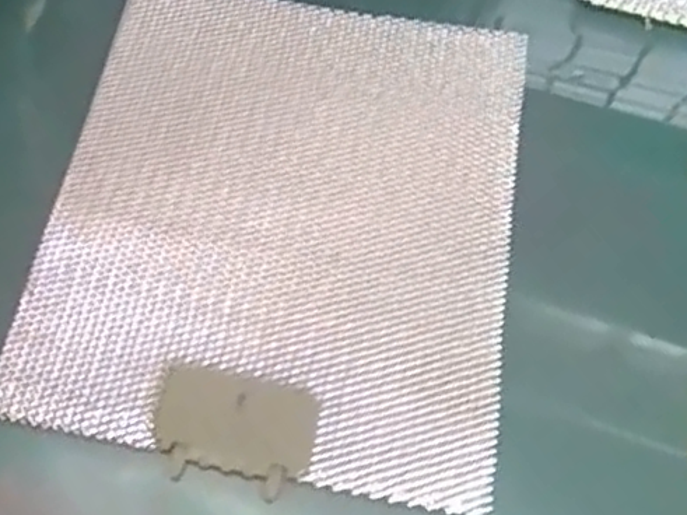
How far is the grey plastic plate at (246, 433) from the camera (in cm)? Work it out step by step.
Endpoints: (153, 415), (312, 453)
Real size ≈ 9.0 cm
Size in the image = √((312 - 153)² + (453 - 415)²) = 163 px
Focal length ≈ 900 px
Depth = focal length × real size / size in the image = 900 × 9.0 / 163 = 49.7 cm
